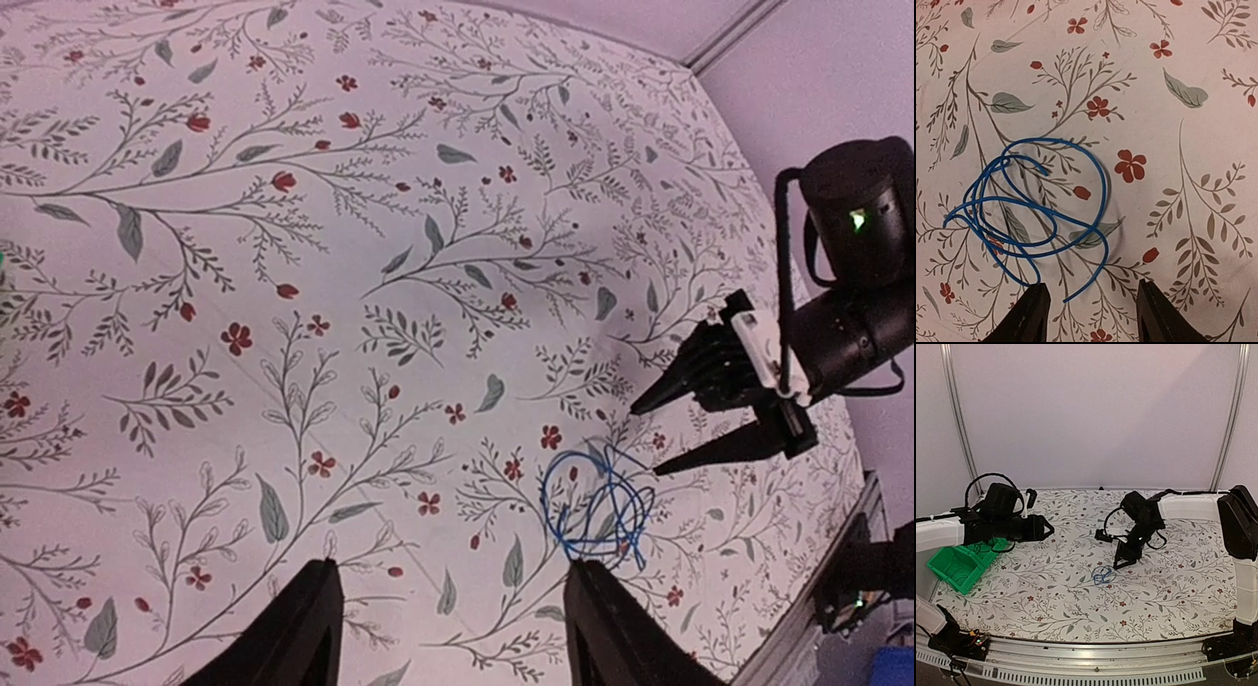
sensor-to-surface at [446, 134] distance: 0.349 metres
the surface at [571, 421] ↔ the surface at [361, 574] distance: 0.166 metres
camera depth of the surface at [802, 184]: 0.200 metres
